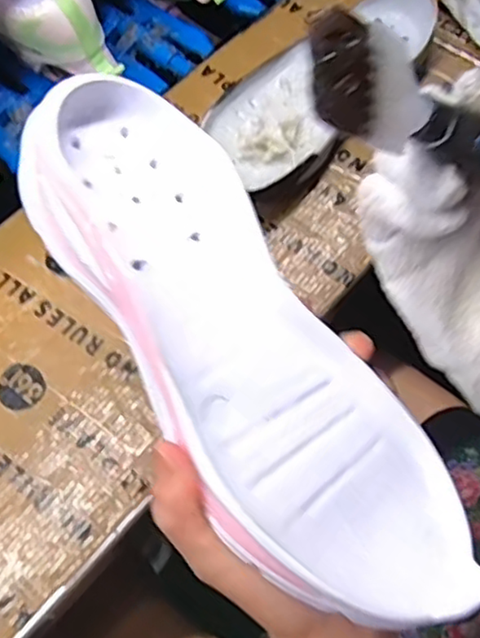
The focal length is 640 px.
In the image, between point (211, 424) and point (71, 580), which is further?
point (71, 580)

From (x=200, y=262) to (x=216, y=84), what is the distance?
30.8cm

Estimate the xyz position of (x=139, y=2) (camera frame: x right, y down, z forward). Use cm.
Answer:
(-10.5, -33.2, 64.1)

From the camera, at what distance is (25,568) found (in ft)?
1.350

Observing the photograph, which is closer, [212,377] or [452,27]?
[212,377]

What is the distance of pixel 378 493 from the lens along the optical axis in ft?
0.956

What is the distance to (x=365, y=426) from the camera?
30.6 centimetres

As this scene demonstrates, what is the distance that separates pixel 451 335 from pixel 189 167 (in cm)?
14.2

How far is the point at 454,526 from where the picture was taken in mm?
286

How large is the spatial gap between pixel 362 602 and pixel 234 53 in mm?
465

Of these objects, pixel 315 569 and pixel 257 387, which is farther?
pixel 257 387

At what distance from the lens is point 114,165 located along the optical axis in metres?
0.298

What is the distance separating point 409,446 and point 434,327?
2.32 inches

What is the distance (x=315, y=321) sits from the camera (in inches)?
11.93

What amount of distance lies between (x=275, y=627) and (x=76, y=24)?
46.0cm

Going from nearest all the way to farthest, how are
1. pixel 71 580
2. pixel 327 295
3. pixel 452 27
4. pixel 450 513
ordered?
pixel 450 513, pixel 71 580, pixel 327 295, pixel 452 27

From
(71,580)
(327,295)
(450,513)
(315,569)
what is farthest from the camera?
(327,295)

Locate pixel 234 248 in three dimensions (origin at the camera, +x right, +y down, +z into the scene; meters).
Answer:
(-0.003, -0.033, 0.298)

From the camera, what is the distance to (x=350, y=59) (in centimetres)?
19.1

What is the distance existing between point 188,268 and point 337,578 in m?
0.141

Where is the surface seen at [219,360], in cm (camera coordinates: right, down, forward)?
(-0.9, 1.7, 28.4)

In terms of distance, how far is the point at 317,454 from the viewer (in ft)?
0.958

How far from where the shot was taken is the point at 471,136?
23.3 centimetres
